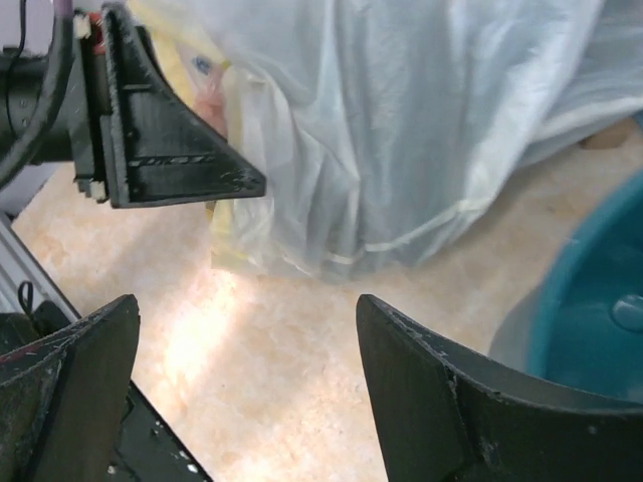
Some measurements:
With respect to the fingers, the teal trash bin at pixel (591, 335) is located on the right.
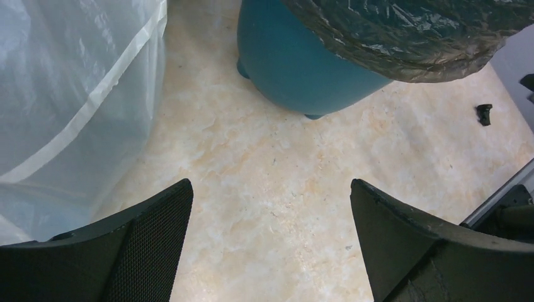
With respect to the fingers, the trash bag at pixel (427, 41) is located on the right.
